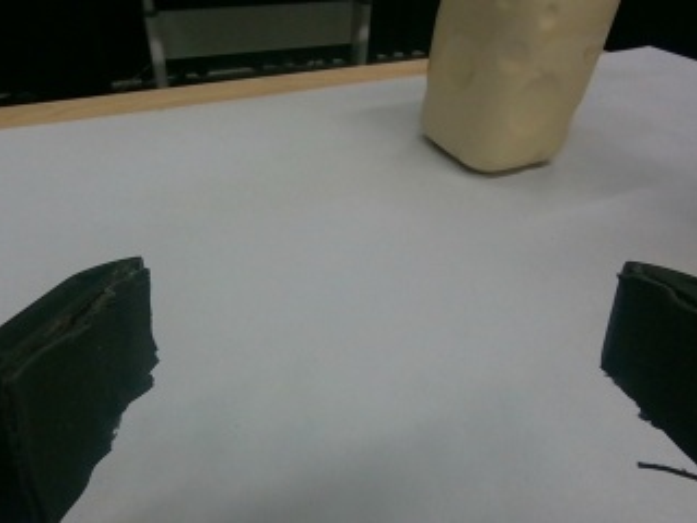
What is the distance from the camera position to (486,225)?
0.892ft

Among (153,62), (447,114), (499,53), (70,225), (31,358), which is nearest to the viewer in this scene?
(31,358)

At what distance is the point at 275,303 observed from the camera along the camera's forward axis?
0.692 feet

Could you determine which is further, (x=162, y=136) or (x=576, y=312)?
(x=162, y=136)

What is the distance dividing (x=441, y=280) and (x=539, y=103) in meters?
0.134

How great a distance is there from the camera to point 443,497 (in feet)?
0.499

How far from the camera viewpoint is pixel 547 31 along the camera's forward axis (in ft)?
0.829

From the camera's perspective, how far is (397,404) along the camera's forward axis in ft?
0.581

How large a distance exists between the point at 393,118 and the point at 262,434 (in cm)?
28.2

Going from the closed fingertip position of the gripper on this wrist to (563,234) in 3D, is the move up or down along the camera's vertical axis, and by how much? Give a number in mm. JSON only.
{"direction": "up", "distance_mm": 22}

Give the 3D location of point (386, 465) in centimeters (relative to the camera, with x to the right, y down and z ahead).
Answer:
(1.3, 6.8, 15.9)

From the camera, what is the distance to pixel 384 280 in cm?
22.9

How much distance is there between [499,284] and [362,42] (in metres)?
1.733

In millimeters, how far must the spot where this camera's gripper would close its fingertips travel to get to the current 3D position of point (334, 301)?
103

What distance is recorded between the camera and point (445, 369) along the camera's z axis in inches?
7.52

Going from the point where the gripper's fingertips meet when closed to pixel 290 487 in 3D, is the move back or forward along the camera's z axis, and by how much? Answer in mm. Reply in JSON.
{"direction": "forward", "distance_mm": 37}

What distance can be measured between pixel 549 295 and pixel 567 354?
0.120 ft

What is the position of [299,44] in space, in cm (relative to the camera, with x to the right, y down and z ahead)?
(-18.3, -80.4, 173.7)

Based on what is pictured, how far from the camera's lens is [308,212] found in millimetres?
268

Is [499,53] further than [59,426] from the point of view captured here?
Yes

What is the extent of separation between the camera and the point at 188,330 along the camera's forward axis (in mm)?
195

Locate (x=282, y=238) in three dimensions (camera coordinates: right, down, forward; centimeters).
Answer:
(-3.5, -1.2, 24.7)

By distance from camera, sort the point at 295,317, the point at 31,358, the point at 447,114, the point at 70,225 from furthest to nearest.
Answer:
1. the point at 447,114
2. the point at 70,225
3. the point at 295,317
4. the point at 31,358

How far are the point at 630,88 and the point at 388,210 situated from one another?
354mm

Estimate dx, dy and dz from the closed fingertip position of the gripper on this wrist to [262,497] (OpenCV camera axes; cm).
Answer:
(-3.4, 6.8, 3.4)
